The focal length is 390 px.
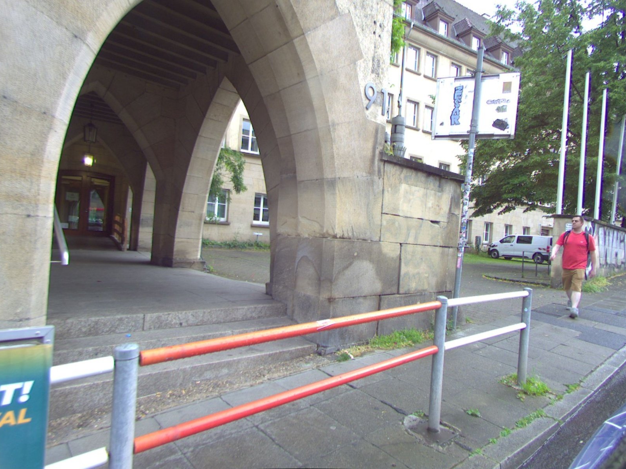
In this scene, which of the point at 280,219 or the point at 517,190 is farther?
the point at 517,190

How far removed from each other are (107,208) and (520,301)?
594 inches

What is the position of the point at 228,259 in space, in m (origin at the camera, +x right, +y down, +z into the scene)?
(-2.98, 0.83, 13.58)

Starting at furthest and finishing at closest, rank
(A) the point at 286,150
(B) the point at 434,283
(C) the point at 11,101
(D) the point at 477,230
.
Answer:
1. (D) the point at 477,230
2. (B) the point at 434,283
3. (A) the point at 286,150
4. (C) the point at 11,101

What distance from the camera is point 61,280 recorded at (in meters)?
4.93

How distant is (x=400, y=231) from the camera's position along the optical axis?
483 centimetres

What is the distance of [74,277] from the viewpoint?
17.3ft

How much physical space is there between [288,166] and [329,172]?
2.80 feet

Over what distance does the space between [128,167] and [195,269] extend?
19.1 feet

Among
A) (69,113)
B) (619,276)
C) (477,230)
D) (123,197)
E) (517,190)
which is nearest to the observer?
(69,113)

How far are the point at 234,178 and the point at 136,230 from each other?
497 centimetres

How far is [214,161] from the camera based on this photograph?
759cm

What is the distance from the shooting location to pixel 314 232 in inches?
169

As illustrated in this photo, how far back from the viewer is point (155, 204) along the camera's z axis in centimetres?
829

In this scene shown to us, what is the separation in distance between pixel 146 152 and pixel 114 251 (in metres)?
3.48

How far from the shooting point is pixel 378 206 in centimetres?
454

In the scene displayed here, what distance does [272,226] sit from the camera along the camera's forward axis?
526 cm

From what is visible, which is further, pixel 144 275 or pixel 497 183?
pixel 497 183

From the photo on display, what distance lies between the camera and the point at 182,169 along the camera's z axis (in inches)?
297

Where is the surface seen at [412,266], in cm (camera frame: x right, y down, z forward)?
(129, 40, 505)

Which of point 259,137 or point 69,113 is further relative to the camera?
point 259,137

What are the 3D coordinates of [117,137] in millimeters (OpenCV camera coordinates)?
(-5776, -2765, 11346)

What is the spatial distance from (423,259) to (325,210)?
176 cm
